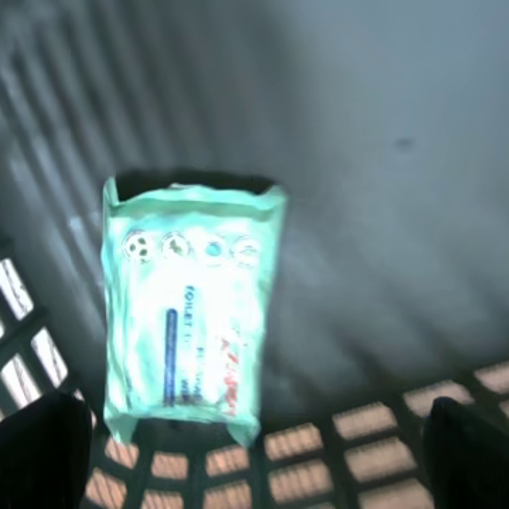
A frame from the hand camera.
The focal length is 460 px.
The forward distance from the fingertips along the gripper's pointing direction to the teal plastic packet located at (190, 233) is 11.3 centimetres.
